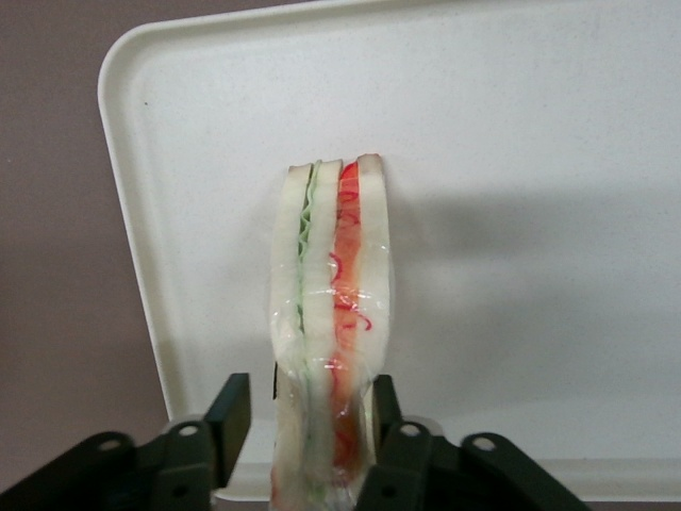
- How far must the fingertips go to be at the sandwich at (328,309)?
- Distance is 37 mm.
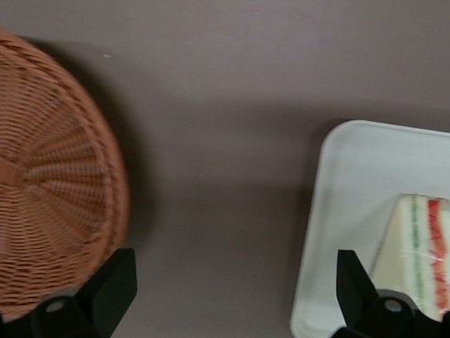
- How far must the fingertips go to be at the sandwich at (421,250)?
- Distance is 222 mm.
